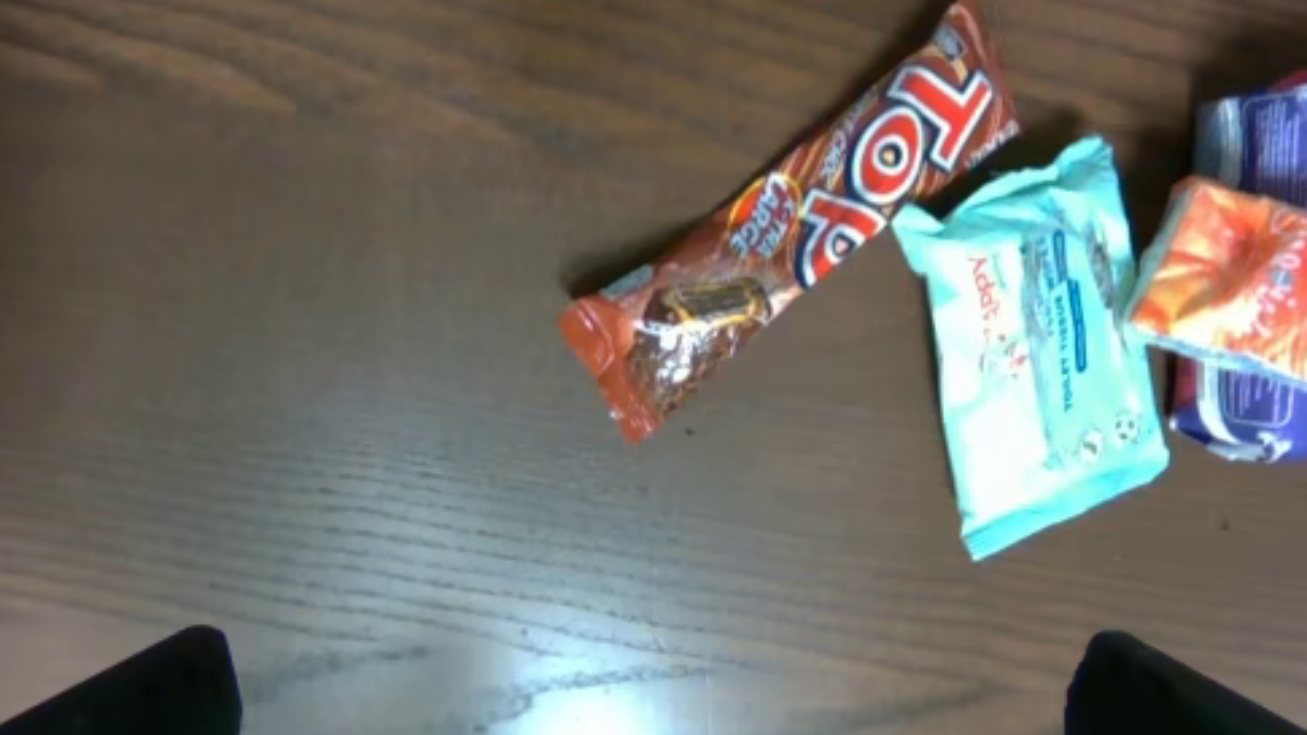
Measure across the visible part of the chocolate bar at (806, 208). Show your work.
Physical size ≈ 16.9 cm
Opposite edges: (596, 379), (994, 57)
Size in the image = √((994 - 596)² + (379 - 57)²) = 512 px
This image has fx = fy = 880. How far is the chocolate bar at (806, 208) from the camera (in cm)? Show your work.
Depth = focal length × physical size / size in the image = 880 × 16.9 / 512 = 29.0 cm
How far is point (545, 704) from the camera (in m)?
0.322
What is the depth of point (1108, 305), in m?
0.287
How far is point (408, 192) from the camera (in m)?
0.292
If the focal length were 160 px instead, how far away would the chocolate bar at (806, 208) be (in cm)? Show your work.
Depth = focal length × physical size / size in the image = 160 × 16.9 / 512 = 5.3 cm
